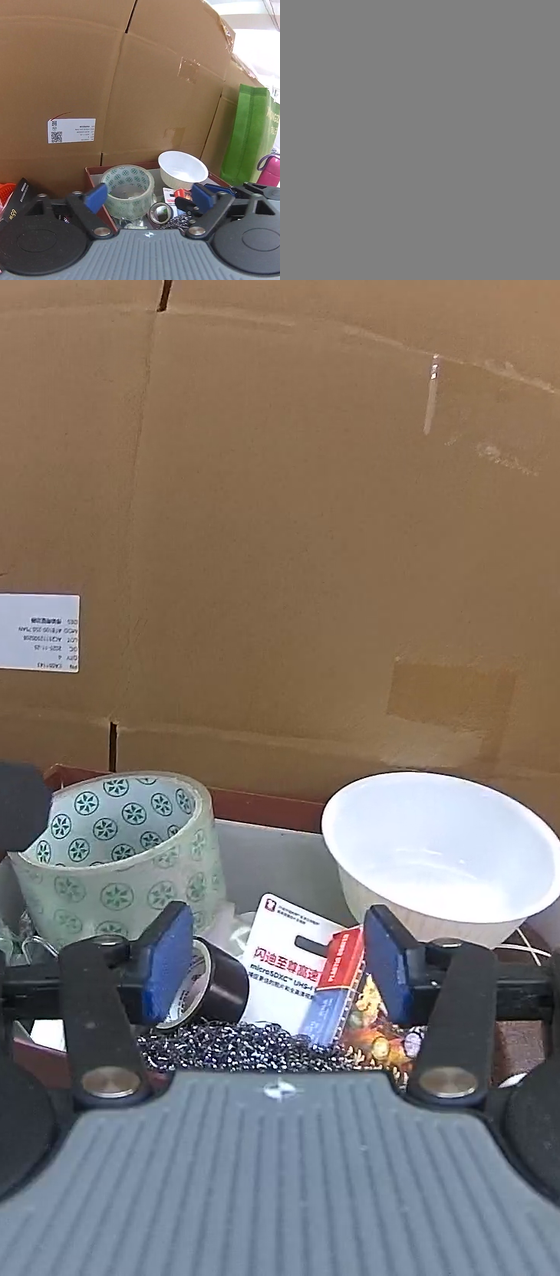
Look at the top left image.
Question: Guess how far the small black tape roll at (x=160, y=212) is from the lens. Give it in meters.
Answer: Close to 0.251 m.

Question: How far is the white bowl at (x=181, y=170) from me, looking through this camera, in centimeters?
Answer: The camera is 39.2 cm from the white bowl at (x=181, y=170).

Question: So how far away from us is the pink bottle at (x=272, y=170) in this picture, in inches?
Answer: Its depth is about 11.8 in.

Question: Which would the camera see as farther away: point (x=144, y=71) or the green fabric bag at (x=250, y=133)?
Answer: The green fabric bag at (x=250, y=133) sits farther back.

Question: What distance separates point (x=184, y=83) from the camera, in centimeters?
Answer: Close to 33.2 cm.

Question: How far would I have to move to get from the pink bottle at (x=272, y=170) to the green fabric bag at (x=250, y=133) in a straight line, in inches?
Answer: It's about 5.6 in.

